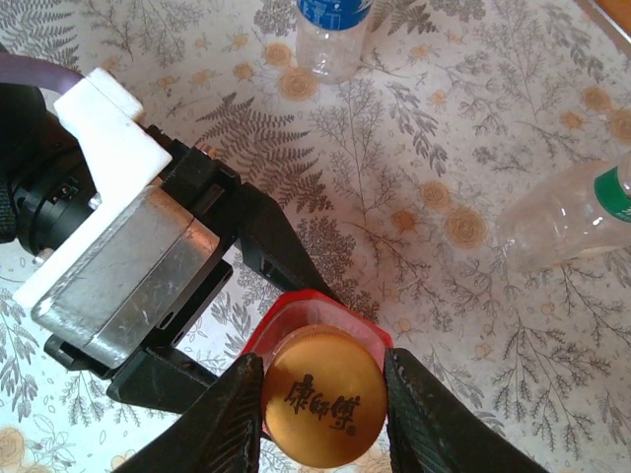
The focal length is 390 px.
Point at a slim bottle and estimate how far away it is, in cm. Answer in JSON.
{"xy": [331, 25], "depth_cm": 31.0}
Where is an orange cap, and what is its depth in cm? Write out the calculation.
Pixel: (325, 396)
Opposite edges: (267, 370), (382, 427)
Span in the image = √((382 − 267)² + (427 − 370)²) = 128 px
Actual span ≈ 3.0 cm
Depth = focal length × actual span / span in the image = 390 × 3.0 / 128 = 9.1 cm
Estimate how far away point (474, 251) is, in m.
0.340
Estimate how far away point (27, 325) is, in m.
0.316
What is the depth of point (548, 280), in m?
0.334
